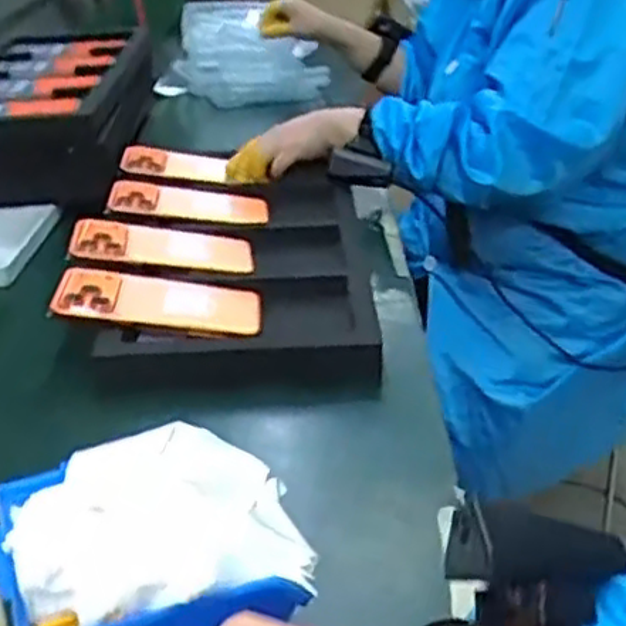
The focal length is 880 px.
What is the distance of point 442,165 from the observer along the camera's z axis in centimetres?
88.9

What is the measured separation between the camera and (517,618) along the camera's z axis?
0.326 meters

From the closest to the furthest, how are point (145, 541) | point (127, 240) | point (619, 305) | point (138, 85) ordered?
point (145, 541) → point (127, 240) → point (619, 305) → point (138, 85)

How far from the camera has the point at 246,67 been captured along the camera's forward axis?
4.046 feet

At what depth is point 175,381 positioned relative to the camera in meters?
0.643

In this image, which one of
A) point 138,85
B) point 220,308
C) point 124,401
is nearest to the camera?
point 124,401

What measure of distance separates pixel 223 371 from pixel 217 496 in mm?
211

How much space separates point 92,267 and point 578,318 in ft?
1.863

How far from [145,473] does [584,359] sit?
0.696m

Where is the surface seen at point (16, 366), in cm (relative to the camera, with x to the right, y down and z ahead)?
(-21.6, 4.0, 65.1)

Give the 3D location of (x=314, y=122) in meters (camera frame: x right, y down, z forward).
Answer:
(0.002, -0.204, 0.945)

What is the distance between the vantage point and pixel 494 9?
0.888 meters

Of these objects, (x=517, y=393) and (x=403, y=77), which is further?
(x=403, y=77)

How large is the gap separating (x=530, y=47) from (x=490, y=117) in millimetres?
78

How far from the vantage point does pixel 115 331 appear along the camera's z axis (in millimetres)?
674

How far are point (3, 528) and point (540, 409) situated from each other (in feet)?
2.415

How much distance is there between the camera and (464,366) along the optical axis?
1.058 m

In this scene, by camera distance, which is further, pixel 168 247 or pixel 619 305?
pixel 619 305

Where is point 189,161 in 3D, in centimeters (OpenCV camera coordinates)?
(-13.7, -16.9, 98.8)

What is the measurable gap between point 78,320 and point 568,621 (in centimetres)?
45.2

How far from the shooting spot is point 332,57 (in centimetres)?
123.1

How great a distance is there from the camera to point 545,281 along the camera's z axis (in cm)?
101.4

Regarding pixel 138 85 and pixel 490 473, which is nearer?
pixel 490 473
